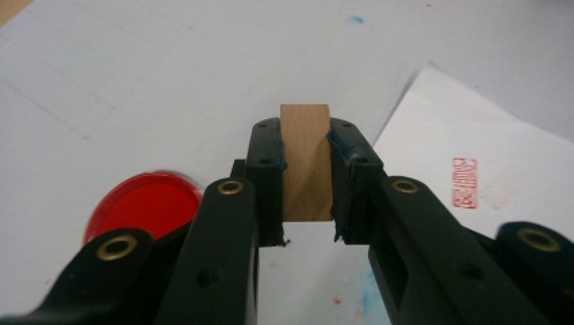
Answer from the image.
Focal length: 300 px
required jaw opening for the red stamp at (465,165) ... 0.015 m
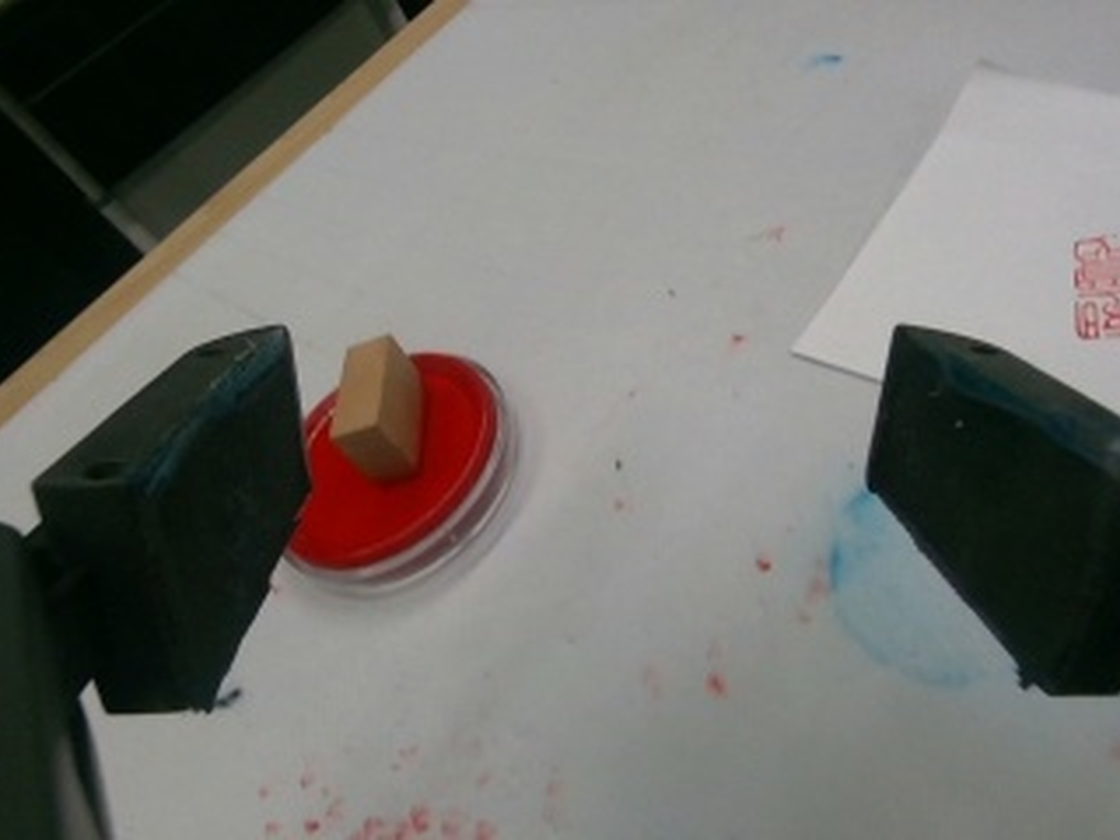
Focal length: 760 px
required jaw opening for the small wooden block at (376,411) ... 0.024 m
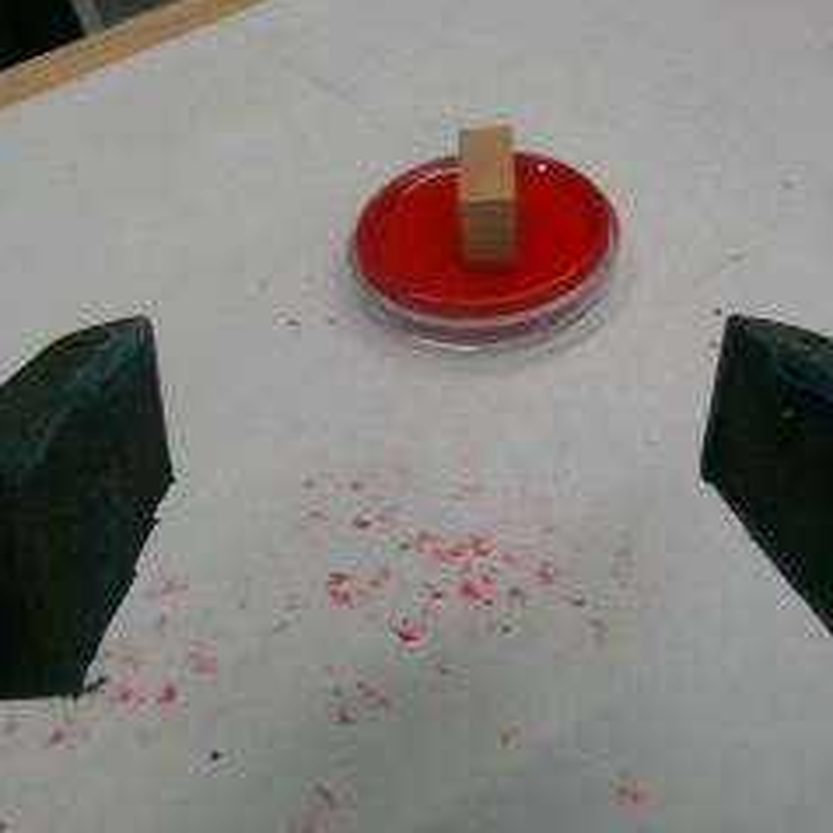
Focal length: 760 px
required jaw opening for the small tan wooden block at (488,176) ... 0.015 m
